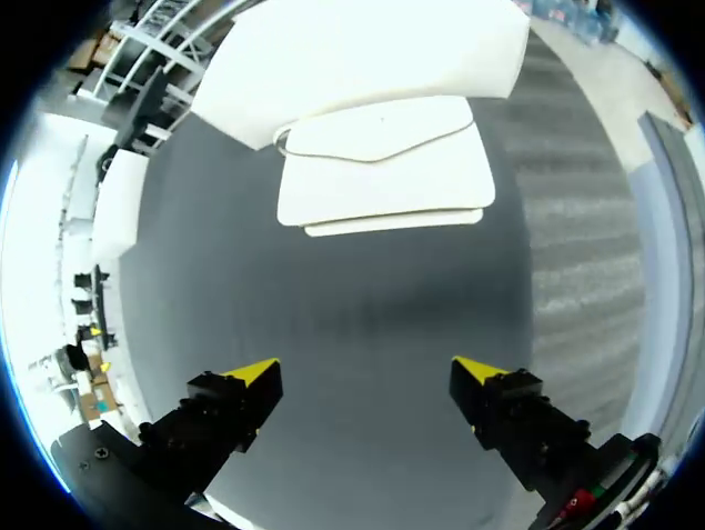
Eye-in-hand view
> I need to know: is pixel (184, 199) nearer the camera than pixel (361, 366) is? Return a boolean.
False
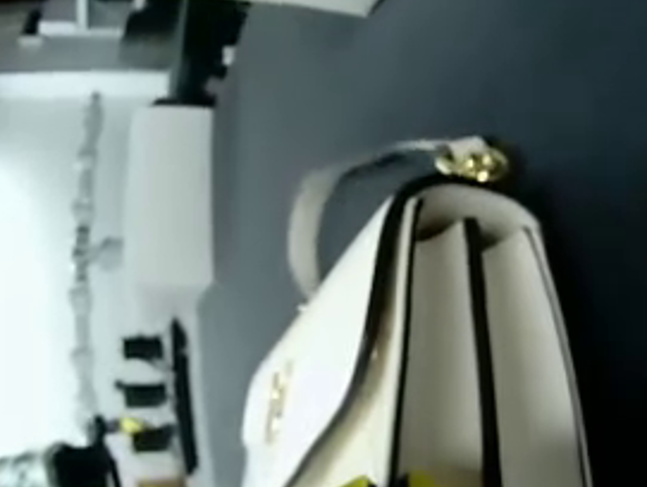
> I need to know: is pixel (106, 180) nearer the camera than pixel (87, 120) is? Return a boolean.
False
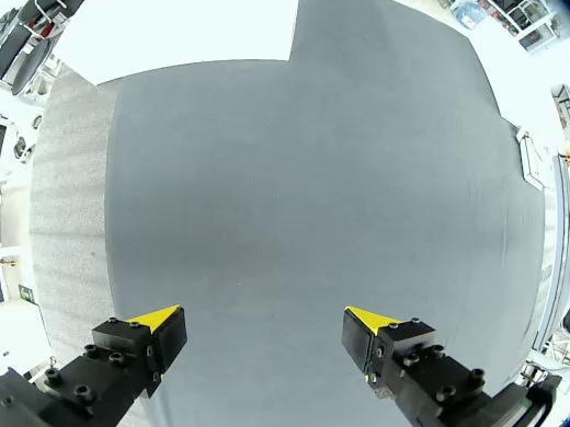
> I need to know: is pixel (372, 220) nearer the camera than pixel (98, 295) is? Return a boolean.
True
